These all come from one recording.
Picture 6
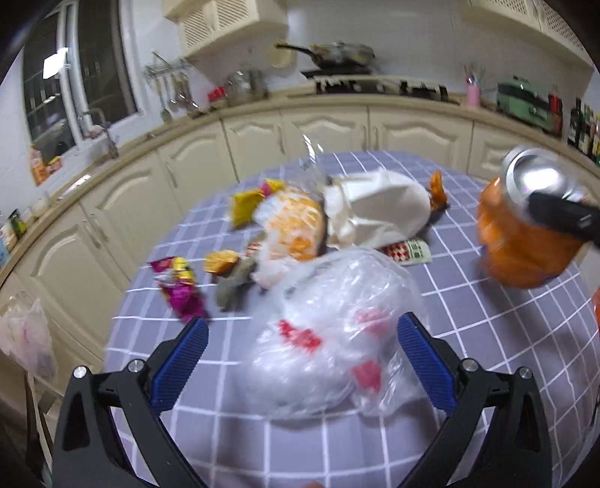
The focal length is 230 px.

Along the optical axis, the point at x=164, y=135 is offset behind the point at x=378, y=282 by 71.9 centimeters.
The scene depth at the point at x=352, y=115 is 78.5 centimeters.
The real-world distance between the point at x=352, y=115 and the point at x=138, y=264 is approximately 115.2 centimeters.
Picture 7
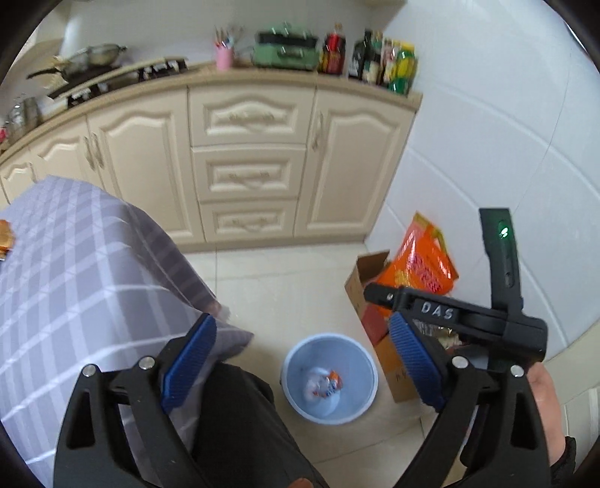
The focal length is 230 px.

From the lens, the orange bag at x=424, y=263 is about 73.1 centimeters away.
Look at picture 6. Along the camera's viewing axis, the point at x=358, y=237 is 17.1 centimeters out.
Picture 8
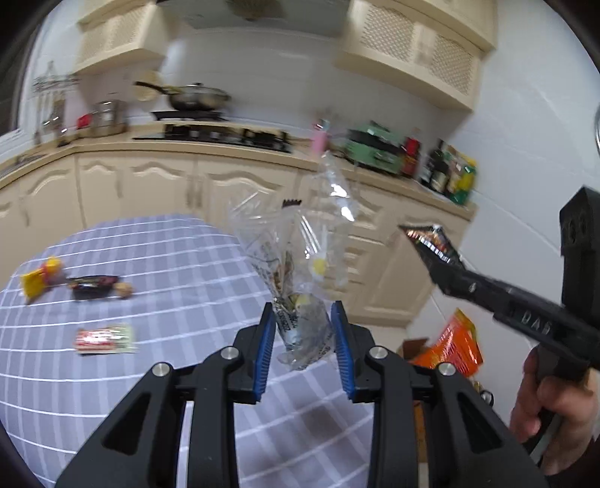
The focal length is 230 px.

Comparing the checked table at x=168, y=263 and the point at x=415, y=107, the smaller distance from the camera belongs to the checked table at x=168, y=263.
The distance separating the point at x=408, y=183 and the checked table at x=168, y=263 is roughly 97.7 centimeters.
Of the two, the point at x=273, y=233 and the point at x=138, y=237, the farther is the point at x=138, y=237.
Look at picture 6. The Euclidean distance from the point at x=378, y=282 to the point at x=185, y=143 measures 117.8 centimeters.
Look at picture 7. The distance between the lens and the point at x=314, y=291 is 99.8 centimeters.
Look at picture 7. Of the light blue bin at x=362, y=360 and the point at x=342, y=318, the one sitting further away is the point at x=342, y=318.
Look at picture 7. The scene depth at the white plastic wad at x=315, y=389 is 65.3 centimeters.
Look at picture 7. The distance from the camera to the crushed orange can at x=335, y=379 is 68.4 centimeters.
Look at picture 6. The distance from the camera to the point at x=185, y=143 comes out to 95.7 centimeters.
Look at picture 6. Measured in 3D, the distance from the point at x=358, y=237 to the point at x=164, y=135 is 110.2 centimeters.
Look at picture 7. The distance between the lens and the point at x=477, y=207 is 54.7 centimeters.
